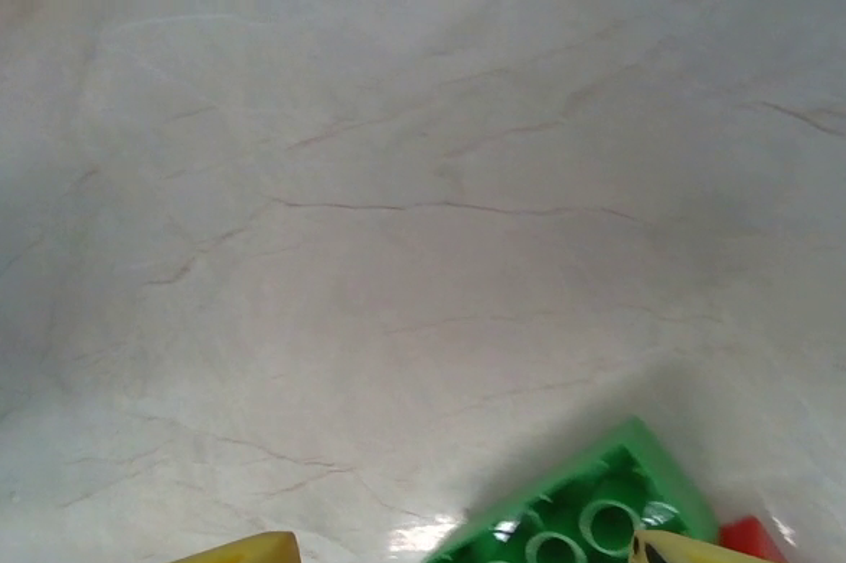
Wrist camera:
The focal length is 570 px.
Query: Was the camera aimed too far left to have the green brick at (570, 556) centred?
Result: yes
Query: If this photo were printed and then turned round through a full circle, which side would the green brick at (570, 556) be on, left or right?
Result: right
